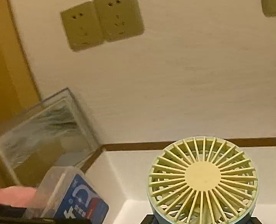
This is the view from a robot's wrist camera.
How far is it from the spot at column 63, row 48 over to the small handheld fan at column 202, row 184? Around 21.0 inches.
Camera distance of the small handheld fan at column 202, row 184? Around 5.2 inches.
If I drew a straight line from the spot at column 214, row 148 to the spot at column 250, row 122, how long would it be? Around 15.9 inches.
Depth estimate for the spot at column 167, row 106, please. Around 22.3 inches.
